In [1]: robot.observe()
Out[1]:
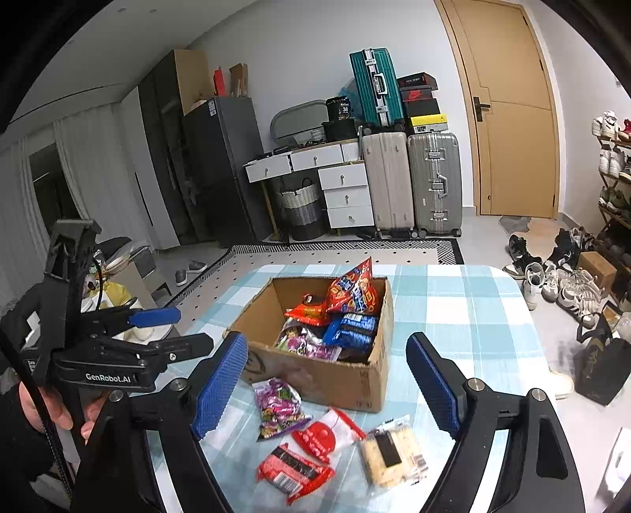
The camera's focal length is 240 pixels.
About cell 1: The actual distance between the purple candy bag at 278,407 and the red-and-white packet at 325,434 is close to 2.5 inches.
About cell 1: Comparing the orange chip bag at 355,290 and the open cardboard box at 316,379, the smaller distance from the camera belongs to the open cardboard box.
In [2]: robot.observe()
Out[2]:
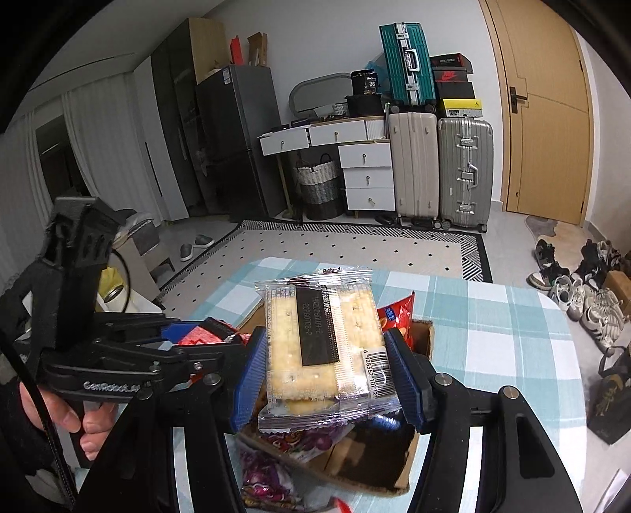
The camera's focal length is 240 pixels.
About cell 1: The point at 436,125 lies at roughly 51.2 inches from the camera.
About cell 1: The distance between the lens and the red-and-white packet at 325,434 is 8.7 inches.
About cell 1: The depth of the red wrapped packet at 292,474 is 7.2 inches.
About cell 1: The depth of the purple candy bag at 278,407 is 9.6 inches.
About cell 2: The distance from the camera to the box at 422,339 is 8.3 inches.
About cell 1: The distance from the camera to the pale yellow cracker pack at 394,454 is 7.5 inches.
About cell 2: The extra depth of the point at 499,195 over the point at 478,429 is 53.5 inches.
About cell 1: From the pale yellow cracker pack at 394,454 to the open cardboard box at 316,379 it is 4.8 inches.
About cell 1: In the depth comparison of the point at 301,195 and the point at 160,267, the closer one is the point at 301,195.
